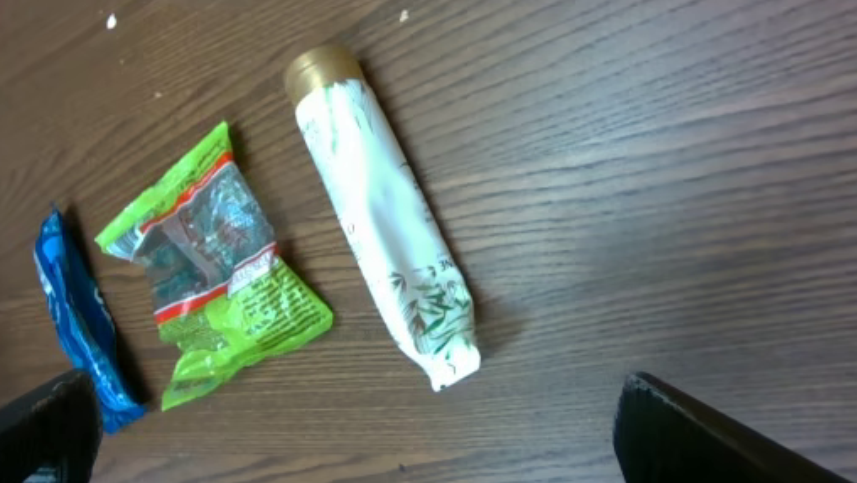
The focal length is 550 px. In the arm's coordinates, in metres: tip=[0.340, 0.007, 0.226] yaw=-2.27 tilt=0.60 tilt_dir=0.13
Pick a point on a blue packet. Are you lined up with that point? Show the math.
Blue packet: at (80, 318)
Spot straight below the gripper: (546, 249)
Offset right in the picture ≈ -0.362 m
Offset up in the picture ≈ -0.079 m
Picture right, in the arm's axes = (cos(yaw), sin(yaw)) = (cos(-2.27), sin(-2.27)) = (-0.644, -0.765)
Picture up, in the arm's axes = (-sin(yaw), cos(yaw)) = (0.765, -0.644)
Move = offset right × picture right + offset up × picture up = -0.362 × (-0.644, -0.765) + (-0.079) × (0.765, -0.644) = (0.173, 0.328) m
New position = tip + move = (0.340, 0.007) + (0.173, 0.328) = (0.513, 0.335) m
Length of the move = √(0.173² + 0.328²) = 0.371 m
Lined up (within 0.02 m)? 0.371 ≥ 0.02, so no
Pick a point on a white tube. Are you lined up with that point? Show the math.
White tube: at (414, 277)
Spot straight below the gripper: (546, 249)
Offset right in the picture ≈ -0.064 m
Offset up in the picture ≈ -0.016 m
Picture right, in the arm's axes = (cos(yaw), sin(yaw)) = (cos(-2.27), sin(-2.27)) = (-0.644, -0.765)
Picture up, in the arm's axes = (-sin(yaw), cos(yaw)) = (0.765, -0.644)
Move = offset right × picture right + offset up × picture up = -0.064 × (-0.644, -0.765) + (-0.016) × (0.765, -0.644) = (0.029, 0.059) m
New position = tip + move = (0.340, 0.007) + (0.029, 0.059) = (0.369, 0.066) m
Length of the move = √(0.029² + 0.059²) = 0.066 m
Lined up (within 0.02 m)? 0.066 ≥ 0.02, so no
